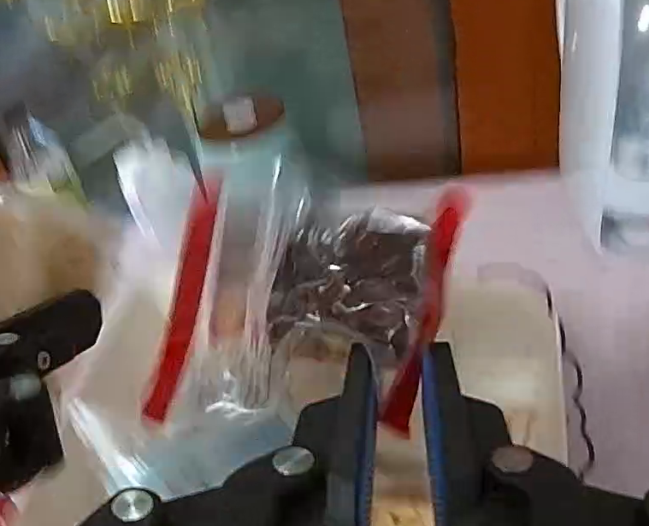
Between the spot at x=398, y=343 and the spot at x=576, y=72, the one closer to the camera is the spot at x=398, y=343.
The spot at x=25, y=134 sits 503 mm from the camera.
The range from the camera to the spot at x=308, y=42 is 522 mm.
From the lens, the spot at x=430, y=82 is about 532 mm away.
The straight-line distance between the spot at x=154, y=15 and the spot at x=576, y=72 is 425 mm.
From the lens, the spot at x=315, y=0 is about 488 mm away.
